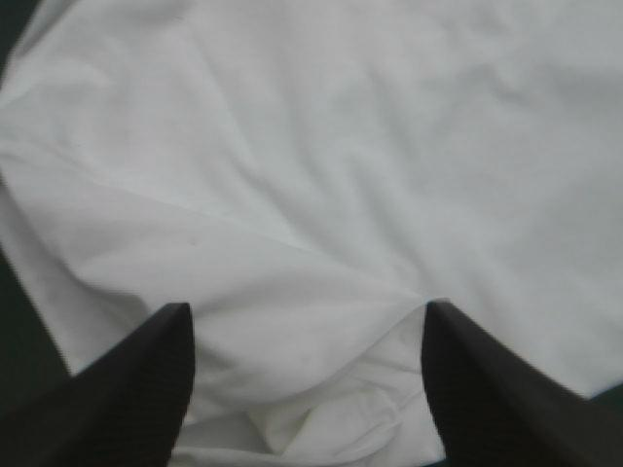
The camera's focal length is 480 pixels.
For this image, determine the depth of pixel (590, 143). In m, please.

Estimated at 0.243 metres.

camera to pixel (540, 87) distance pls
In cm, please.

Estimated at 24.4 centimetres.

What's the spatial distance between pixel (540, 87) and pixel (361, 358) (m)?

That's roughly 0.161 metres.

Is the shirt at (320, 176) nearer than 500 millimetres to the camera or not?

Yes

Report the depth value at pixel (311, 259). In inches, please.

Looks like 9.0 inches.

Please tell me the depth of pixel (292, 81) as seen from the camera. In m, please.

Pixel (292, 81) sits about 0.242 metres away.

